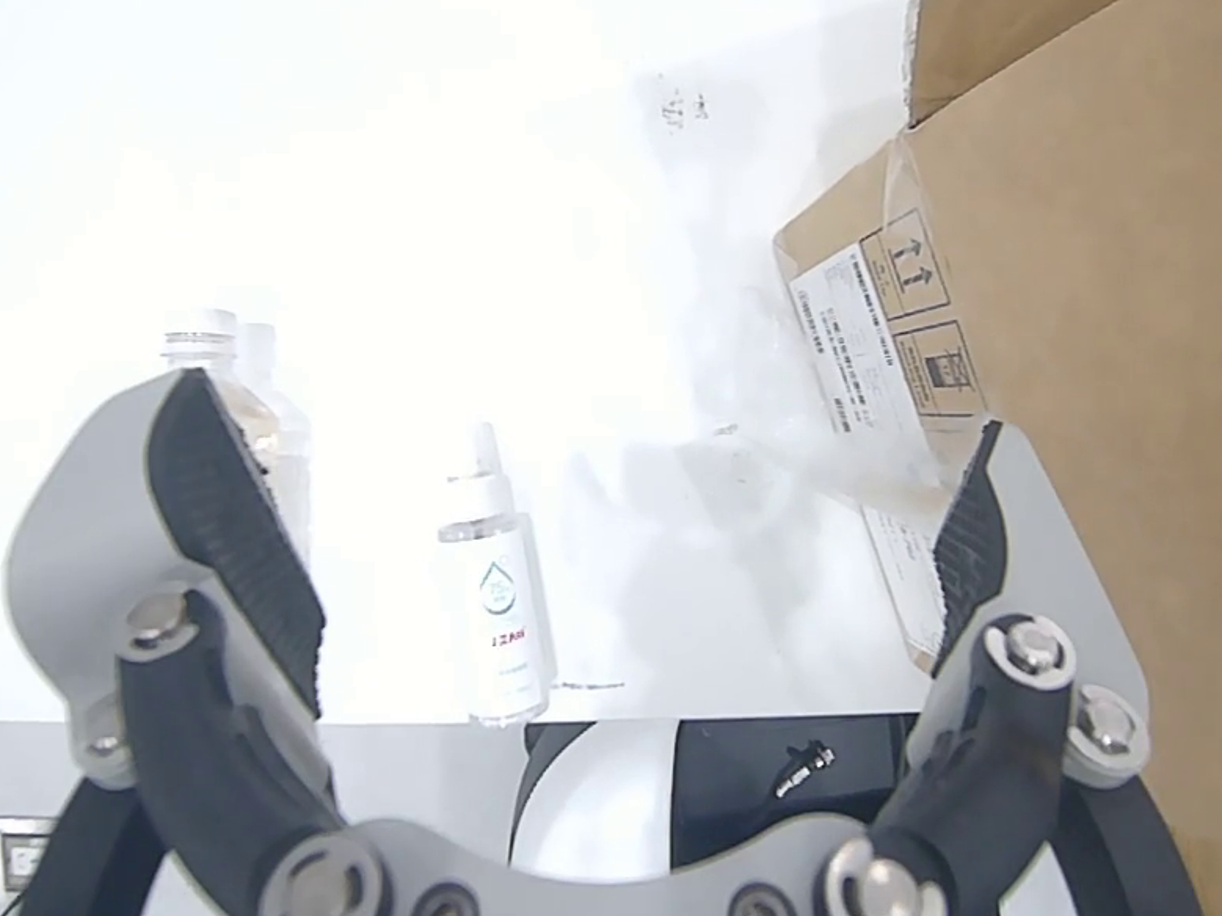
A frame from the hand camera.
Determine whether the small spray bottle at (485, 549) is narrower than 10 cm. Answer: yes
Estimate the physical length of the small spray bottle at (485, 549) from the picture. Roughly is fine. Answer: about 13 cm
